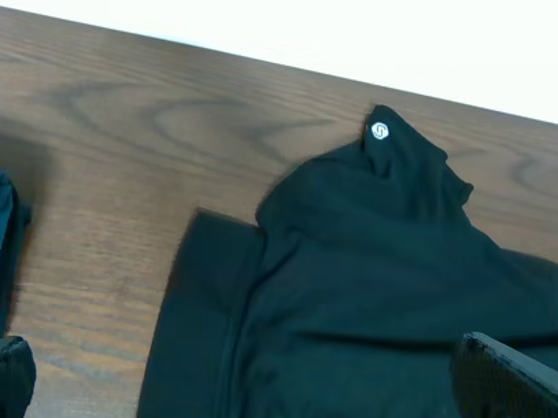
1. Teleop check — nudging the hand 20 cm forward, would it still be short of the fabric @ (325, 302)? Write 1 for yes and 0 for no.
1
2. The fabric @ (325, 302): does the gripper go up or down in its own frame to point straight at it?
down
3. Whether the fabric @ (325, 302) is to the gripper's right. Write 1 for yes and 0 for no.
1
